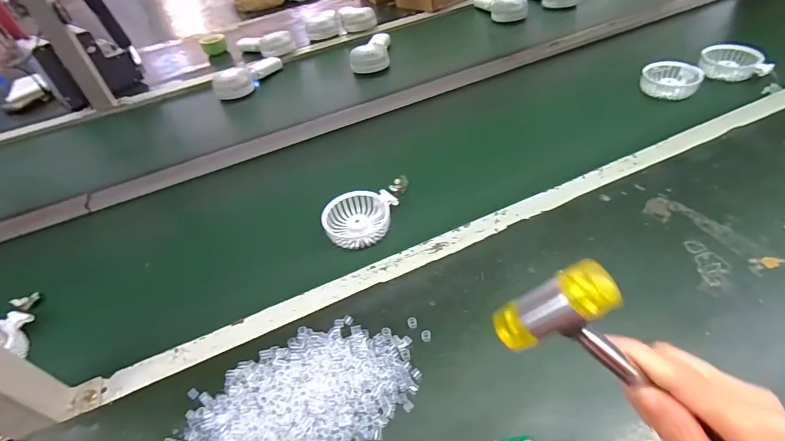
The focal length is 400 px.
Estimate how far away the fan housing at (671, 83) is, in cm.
72.8
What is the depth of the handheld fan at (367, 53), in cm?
97.8
